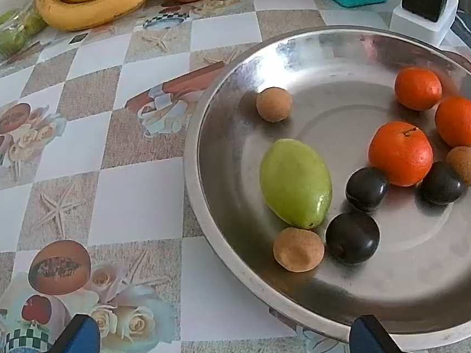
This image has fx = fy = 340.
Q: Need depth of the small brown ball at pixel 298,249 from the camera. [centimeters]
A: 16.5 cm
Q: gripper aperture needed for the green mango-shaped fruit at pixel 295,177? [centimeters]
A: 3.8 cm
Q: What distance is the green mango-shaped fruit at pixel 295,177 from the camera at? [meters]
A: 0.168 m
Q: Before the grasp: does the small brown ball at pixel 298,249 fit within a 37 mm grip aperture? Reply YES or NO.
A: YES
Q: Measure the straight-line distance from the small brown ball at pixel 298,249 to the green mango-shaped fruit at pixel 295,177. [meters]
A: 0.036 m
